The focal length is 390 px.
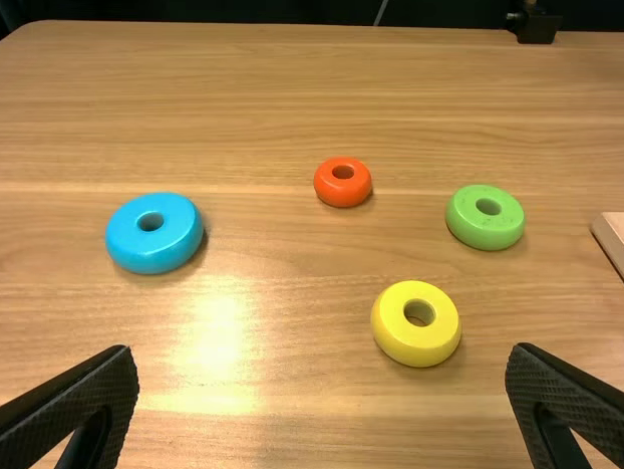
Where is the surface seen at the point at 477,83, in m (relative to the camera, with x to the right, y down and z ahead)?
(0.184, -0.168, 0.433)

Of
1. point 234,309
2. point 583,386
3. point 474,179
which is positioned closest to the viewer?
point 583,386

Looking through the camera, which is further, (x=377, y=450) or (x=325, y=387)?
(x=325, y=387)

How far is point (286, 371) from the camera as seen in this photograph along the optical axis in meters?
0.207

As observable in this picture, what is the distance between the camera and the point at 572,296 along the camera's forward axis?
0.241 m

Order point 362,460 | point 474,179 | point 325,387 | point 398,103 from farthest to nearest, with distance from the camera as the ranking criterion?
1. point 398,103
2. point 474,179
3. point 325,387
4. point 362,460

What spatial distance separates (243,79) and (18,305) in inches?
12.07

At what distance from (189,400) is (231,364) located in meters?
0.027

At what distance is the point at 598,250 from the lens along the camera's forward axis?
0.875 feet

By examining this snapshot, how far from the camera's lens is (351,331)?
224 mm

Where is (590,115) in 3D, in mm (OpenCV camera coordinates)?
(283, -120, 390)

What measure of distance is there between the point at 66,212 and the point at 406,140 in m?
0.283

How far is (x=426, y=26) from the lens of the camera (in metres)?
0.565

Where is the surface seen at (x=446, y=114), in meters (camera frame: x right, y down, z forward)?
(0.134, -0.119, 0.387)

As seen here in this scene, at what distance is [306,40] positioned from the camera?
1.665 ft

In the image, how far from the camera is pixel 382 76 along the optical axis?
439 millimetres

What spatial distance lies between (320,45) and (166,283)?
1.255 feet

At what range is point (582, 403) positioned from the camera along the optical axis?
0.062 m

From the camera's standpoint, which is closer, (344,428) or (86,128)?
(344,428)

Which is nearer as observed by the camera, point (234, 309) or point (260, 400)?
point (260, 400)

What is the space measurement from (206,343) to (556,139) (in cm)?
35.3

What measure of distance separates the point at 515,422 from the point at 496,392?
16 mm

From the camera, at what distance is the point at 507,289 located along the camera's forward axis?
0.802ft
